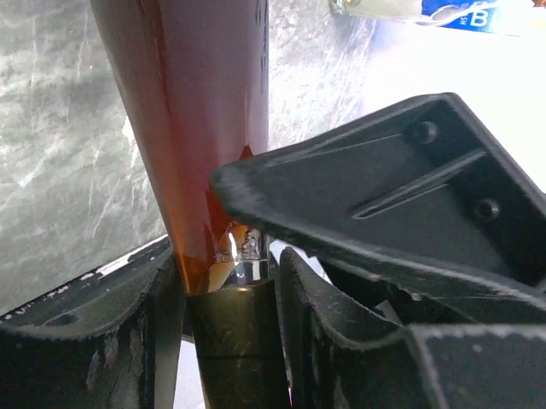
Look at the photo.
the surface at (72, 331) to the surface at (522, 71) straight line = 82.7 centimeters
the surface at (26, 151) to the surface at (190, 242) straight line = 17.7 centimeters
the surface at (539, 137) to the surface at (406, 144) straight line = 74.2 centimeters
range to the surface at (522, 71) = 68.1 centimeters
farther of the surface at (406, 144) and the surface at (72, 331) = the surface at (406, 144)
